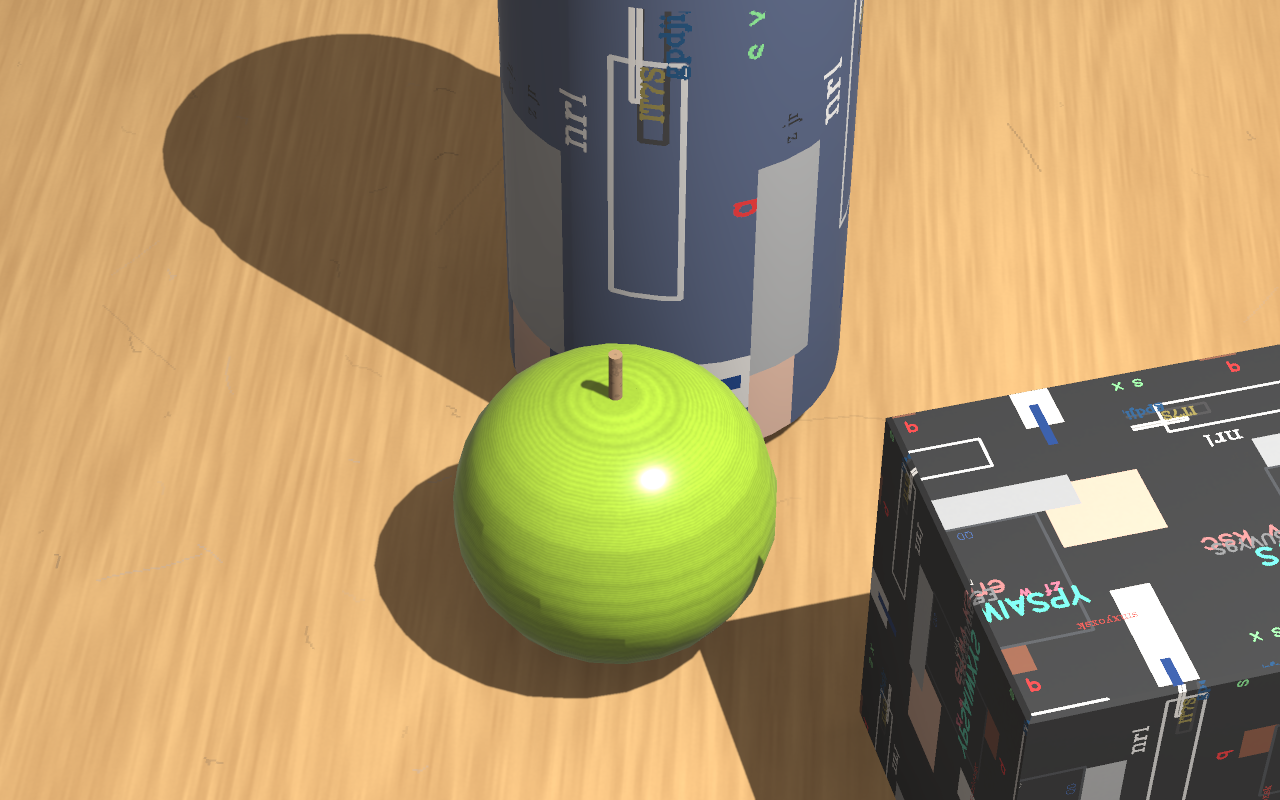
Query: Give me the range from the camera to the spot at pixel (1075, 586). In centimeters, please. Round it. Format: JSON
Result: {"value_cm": 46}
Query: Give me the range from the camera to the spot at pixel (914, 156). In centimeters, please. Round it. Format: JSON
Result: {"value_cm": 65}
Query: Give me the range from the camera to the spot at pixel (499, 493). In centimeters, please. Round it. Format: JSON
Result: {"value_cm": 52}
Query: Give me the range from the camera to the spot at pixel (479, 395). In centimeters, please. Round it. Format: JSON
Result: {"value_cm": 60}
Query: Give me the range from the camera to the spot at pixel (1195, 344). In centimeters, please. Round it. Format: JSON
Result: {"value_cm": 61}
